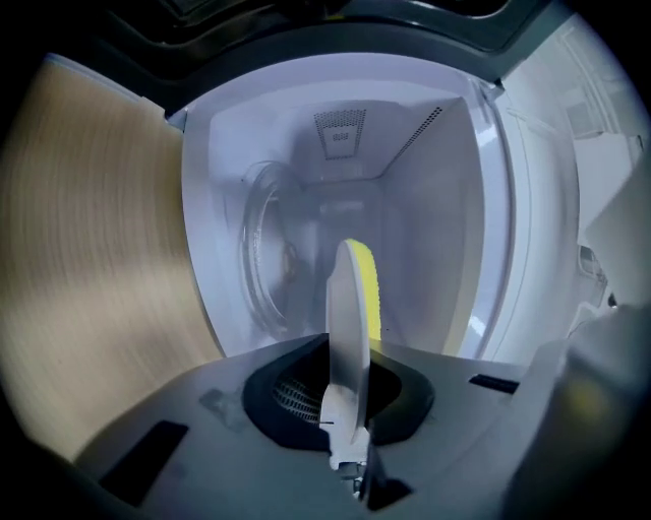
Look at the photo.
How far from the camera would you say the spot at pixel 342,220 is?
31 cm.
Need depth of the spot at pixel 344,174 from the camera.
26 cm.
How far is the spot at pixel 363,221 from where the picture was taken?
30 cm.
Estimate the camera's range to the spot at pixel 377,265.
32 cm.
Determine the distance from the spot at pixel 377,265 to the spot at pixel 340,189.
18 cm.
